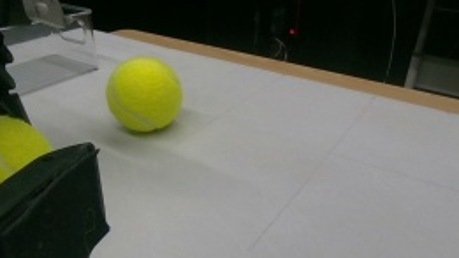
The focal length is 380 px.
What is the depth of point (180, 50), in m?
0.596
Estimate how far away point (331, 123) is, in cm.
37.8
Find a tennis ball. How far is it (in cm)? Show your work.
Pixel: (143, 88)
Endpoints: (106, 93), (182, 93)
Size in pixels = 182 - 106 = 76 px
True size: about 6.3 cm
Distance = focal length * true size / size in pixels = 380 * 6.3 / 76 = 31.5 cm
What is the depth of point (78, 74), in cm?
46.4
